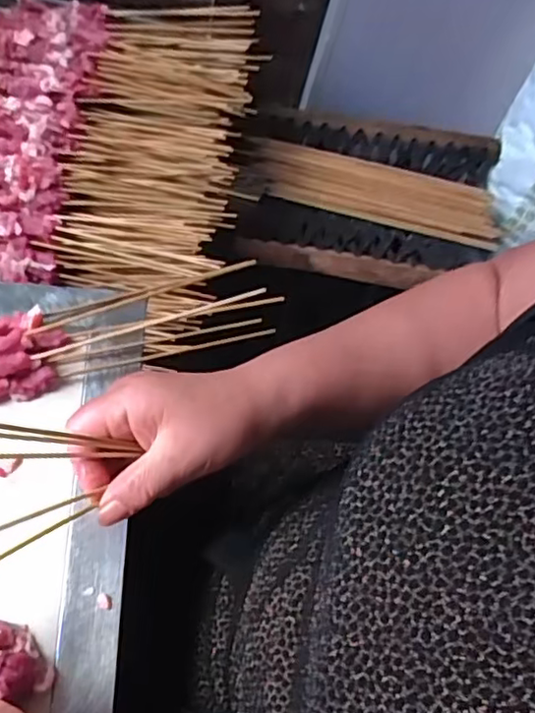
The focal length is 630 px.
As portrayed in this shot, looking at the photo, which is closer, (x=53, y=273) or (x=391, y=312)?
(x=391, y=312)

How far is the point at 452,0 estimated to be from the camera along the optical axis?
92.3 centimetres

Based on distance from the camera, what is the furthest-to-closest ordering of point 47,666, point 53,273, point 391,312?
point 53,273 > point 391,312 > point 47,666

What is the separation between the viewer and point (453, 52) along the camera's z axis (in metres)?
0.99

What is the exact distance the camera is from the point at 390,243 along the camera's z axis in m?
0.85

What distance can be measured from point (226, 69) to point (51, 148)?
8.79 inches

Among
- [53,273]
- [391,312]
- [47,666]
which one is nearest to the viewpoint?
[47,666]

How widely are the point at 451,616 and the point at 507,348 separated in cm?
13.3

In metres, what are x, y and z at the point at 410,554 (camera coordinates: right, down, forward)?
(0.060, 0.089, 0.279)

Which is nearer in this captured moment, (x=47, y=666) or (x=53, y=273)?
(x=47, y=666)

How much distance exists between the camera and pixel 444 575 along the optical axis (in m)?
0.27

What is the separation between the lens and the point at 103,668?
1.128 feet

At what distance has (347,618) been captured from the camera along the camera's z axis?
0.28m

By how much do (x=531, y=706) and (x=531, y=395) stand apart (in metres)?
0.12

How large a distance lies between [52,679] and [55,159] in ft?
1.63

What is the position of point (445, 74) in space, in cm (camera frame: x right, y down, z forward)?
(22.0, -35.7, 101.1)

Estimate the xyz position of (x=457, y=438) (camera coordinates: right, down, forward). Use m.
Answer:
(0.081, 0.041, 0.300)

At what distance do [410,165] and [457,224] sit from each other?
9.4cm

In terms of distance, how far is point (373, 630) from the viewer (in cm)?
26.6

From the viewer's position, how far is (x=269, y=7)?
37.32 inches

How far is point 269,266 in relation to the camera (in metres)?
0.80

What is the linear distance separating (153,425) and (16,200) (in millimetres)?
374
